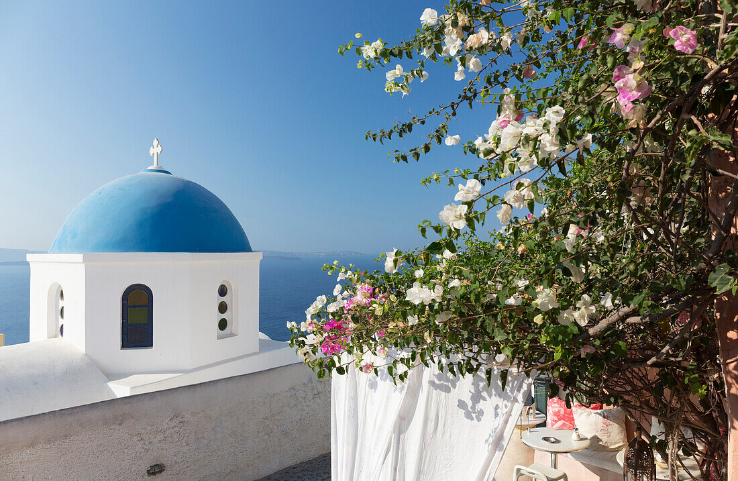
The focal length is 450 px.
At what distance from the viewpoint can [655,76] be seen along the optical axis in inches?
54.1

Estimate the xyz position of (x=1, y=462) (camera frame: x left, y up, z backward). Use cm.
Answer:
(371, -224, -454)

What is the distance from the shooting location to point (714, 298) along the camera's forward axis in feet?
5.82

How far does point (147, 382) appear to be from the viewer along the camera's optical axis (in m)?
7.32

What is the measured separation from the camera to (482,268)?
8.43 ft

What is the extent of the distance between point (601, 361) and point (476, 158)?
3.41 feet

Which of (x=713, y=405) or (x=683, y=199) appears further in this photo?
(x=713, y=405)

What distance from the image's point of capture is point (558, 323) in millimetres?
1806

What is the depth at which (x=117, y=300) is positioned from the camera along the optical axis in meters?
7.71

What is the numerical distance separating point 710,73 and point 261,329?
62.4 m

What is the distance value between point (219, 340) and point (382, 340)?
6633 millimetres

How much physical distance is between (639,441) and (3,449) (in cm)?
576

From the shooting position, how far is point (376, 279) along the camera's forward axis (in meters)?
3.11

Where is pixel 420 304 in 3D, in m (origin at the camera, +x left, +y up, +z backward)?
(-0.22, -0.28, -1.96)

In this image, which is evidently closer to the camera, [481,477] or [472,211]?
[472,211]

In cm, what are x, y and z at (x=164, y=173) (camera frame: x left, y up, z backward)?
(425, 139, -936)

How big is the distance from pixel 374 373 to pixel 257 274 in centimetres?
658

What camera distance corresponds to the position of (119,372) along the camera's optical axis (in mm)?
7707

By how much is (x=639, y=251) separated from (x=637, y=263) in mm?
216

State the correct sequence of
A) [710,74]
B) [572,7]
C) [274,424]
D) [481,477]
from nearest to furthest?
1. [710,74]
2. [572,7]
3. [481,477]
4. [274,424]

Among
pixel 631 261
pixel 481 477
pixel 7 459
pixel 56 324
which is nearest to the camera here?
pixel 631 261

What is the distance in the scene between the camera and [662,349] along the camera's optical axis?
1962 millimetres

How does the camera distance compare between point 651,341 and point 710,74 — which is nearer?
point 710,74
